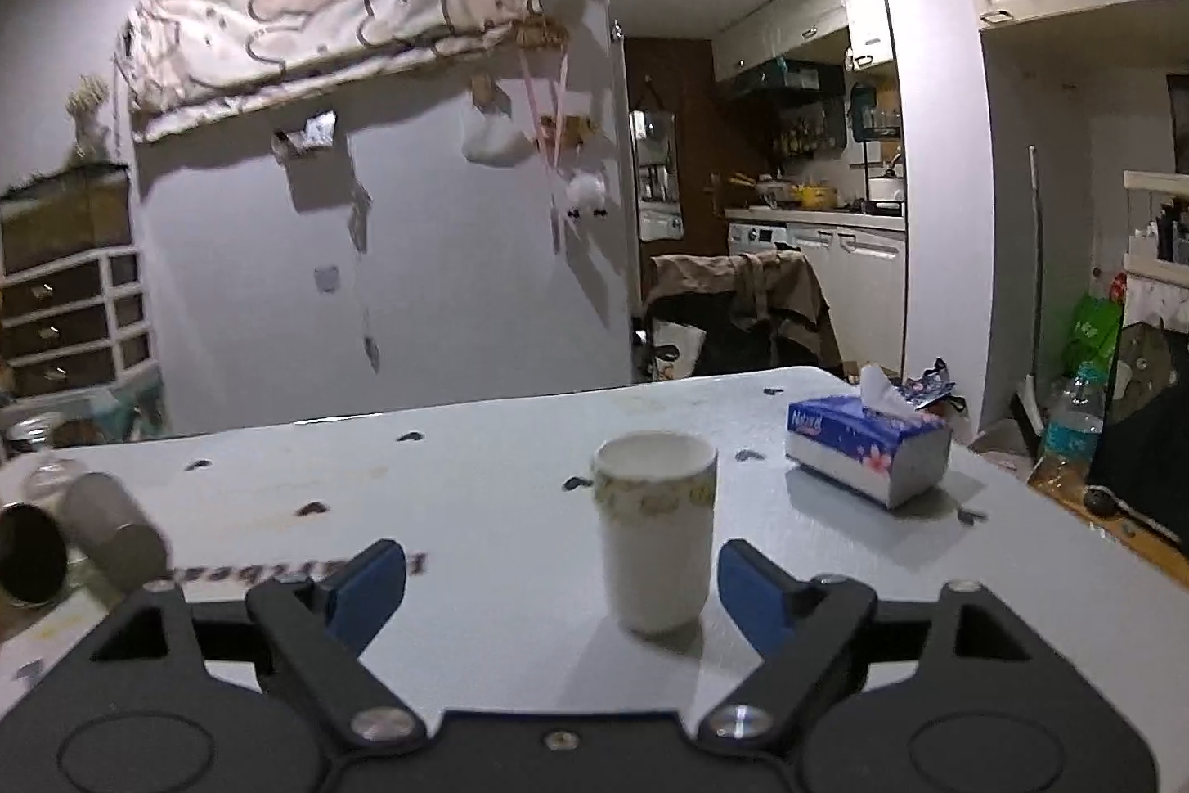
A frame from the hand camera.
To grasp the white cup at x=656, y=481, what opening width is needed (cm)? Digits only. 6
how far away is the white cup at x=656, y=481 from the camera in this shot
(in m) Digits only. 0.28
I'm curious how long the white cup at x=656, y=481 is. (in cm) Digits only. 11
